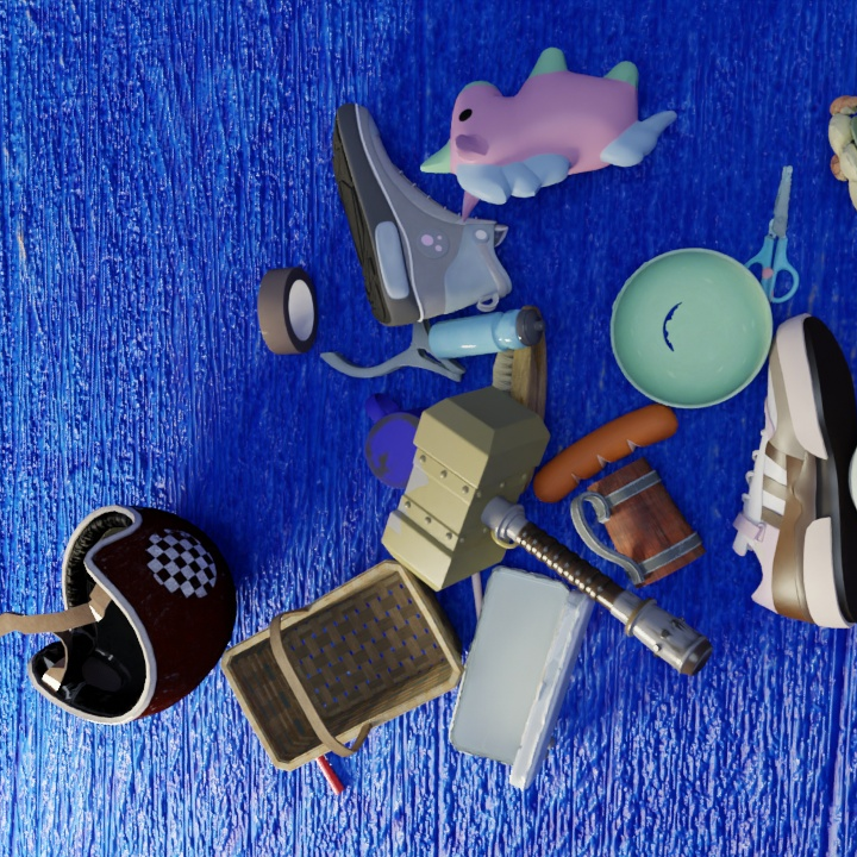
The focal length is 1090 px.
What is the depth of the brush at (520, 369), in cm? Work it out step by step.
Edge pixels: (530, 305), (530, 411)
True size across the view ≈ 11.0 cm
Apparent size = 411 - 305 = 106 px
Distance = focal length * true size / apparent size = 1090 * 11.0 / 106 = 113.1 cm
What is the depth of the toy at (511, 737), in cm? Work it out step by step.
Edge pixels: (450, 733), (552, 732)
True size across the view ≈ 11.1 cm
Apparent size = sqrt((552 - 450)^2 + (733 - 732)^2) = 102 px
Distance = focal length * true size / apparent size = 1090 * 11.1 / 102 = 118.6 cm
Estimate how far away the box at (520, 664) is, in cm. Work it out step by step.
Edge pixels: (545, 576), (489, 759)
True size across the view ≈ 19.5 cm
Apparent size = sqrt((545 - 489)^2 + (759 - 576)^2) = 191 px
Distance = focal length * true size / apparent size = 1090 * 19.5 / 191 = 111.3 cm
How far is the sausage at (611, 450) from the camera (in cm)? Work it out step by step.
Edge pixels: (533, 490), (672, 410)
True size across the view ≈ 16.4 cm
Apparent size = sqrt((672 - 533)^2 + (490 - 410)^2) = 160 px
Distance = focal length * true size / apparent size = 1090 * 16.4 / 160 = 111.7 cm
